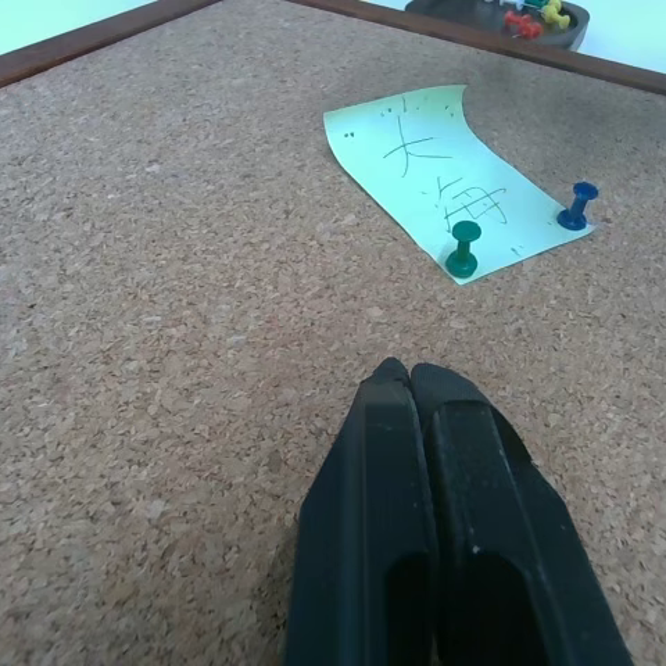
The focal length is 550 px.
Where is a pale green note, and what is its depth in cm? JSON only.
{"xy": [408, 146], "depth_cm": 17.6}
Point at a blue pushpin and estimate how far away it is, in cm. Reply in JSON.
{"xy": [570, 218], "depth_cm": 15.2}
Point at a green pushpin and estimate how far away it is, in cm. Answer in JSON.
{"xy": [459, 264], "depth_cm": 13.4}
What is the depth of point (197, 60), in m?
0.212
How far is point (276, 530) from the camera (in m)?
0.089
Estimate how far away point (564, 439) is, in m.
0.105
